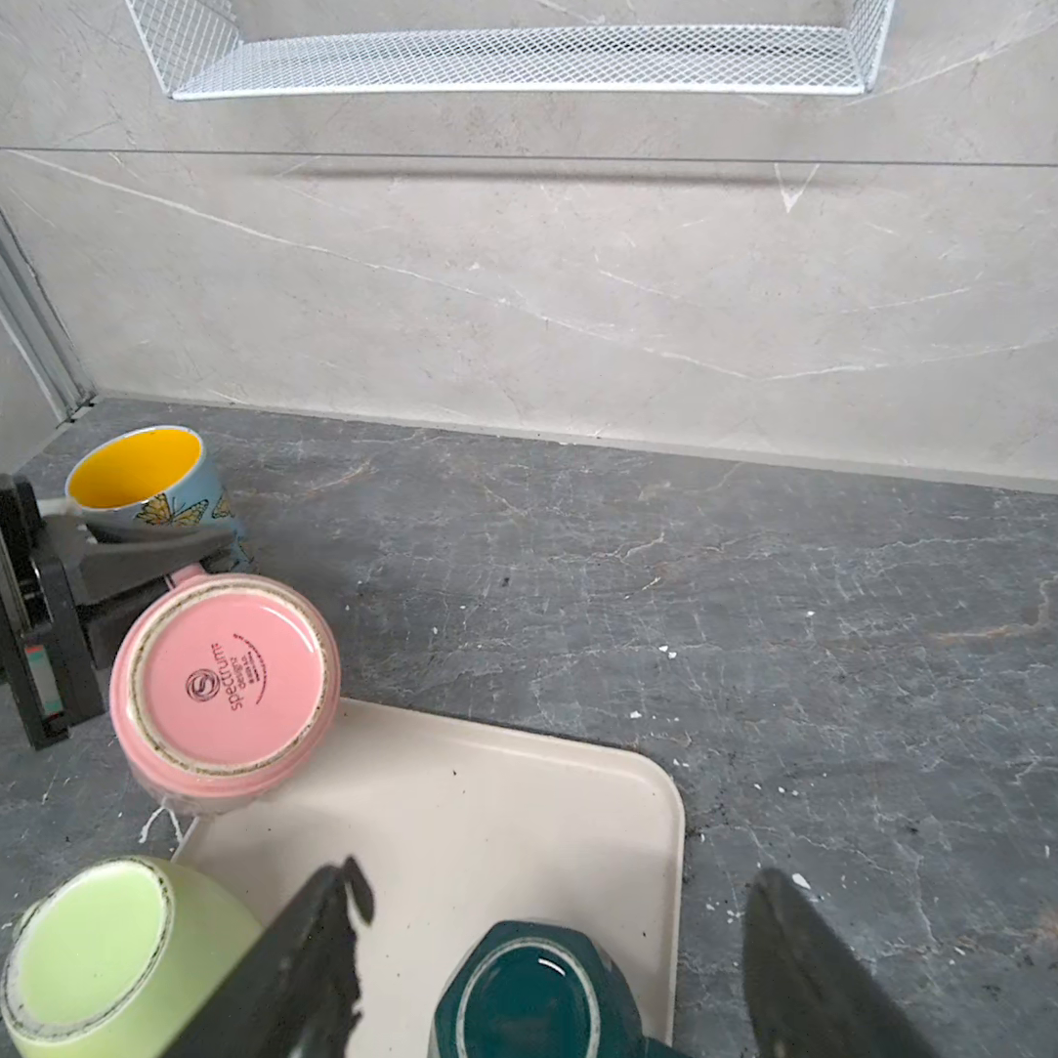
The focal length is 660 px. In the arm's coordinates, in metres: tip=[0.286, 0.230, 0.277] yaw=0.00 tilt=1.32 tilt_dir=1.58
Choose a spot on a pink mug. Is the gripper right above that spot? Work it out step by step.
Pink mug: at (228, 688)
Where the gripper would land: below the picture
Error right in the picture ≈ -0.136 m
Error up in the picture ≈ 0.127 m
Picture right, in the arm's axes = (cos(yaw), sin(yaw)) = (cos(0.00), sin(0.00)) = (1.000, 0.000)
Picture up, in the arm's axes = (-sin(yaw), cos(yaw)) = (0.000, 1.000)
Move = error right · picture right + error up · picture up = -0.136 · (1.000, 0.000) + 0.127 · (0.000, 1.000) = (-0.136, 0.127) m
Target = tip + move = (0.286, 0.230) + (-0.136, 0.127) = (0.150, 0.357) m
Distance to move = √((-0.136)² + 0.127²) = 0.186 m
Lined up (within 0.02 m)? 0.186 ≥ 0.02, so no
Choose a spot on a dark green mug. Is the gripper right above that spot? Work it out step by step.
Dark green mug: at (536, 1019)
Where the gripper would land: below the picture
Error right in the picture ≈ -0.008 m
Error up in the picture ≈ 0.023 m
Picture right, in the arm's axes = (cos(yaw), sin(yaw)) = (cos(0.00), sin(0.00)) = (1.000, 0.000)
Picture up, in the arm's axes = (-sin(yaw), cos(yaw)) = (0.000, 1.000)
Move = error right · picture right + error up · picture up = -0.008 · (1.000, 0.000) + 0.023 · (0.000, 1.000) = (-0.008, 0.023) m
Target = tip + move = (0.286, 0.230) + (-0.008, 0.023) = (0.278, 0.253) m
Distance to move = √((-0.008)² + 0.023²) = 0.024 m
Lined up (within 0.02 m)? 0.024 ≥ 0.02, so no
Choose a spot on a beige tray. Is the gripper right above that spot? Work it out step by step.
Beige tray: at (466, 795)
Where the gripper would land: below the picture
Error right in the picture ≈ -0.055 m
Error up in the picture ≈ 0.152 m
Picture right, in the arm's axes = (cos(yaw), sin(yaw)) = (cos(0.00), sin(0.00)) = (1.000, 0.000)
Picture up, in the arm's axes = (-sin(yaw), cos(yaw)) = (0.000, 1.000)
Move = error right · picture right + error up · picture up = -0.055 · (1.000, 0.000) + 0.152 · (0.000, 1.000) = (-0.055, 0.152) m
Target = tip + move = (0.286, 0.230) + (-0.055, 0.152) = (0.231, 0.382) m
Distance to move = √((-0.055)² + 0.152²) = 0.162 m
Lined up (within 0.02 m)? 0.162 ≥ 0.02, so no
